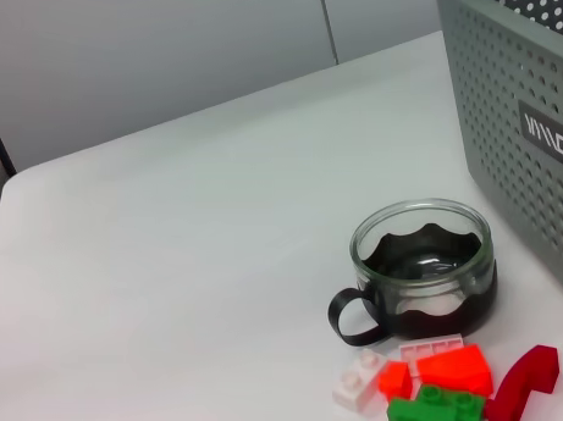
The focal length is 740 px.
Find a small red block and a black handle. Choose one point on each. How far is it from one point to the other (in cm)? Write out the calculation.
Small red block: at (393, 385), depth ≈ 36.1 cm
Black handle: at (348, 295), depth ≈ 38.7 cm
Difference in the image plane ≈ 4.2 cm
Depth difference = 38.7 - 36.1 = 2.6 cm
Distance = √(difference in the image plane² + depth difference²) = √(4.2² + 2.6²) = 4.9 cm
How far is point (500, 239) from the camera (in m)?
0.45
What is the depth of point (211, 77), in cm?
84.0
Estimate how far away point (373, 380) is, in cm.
37.3
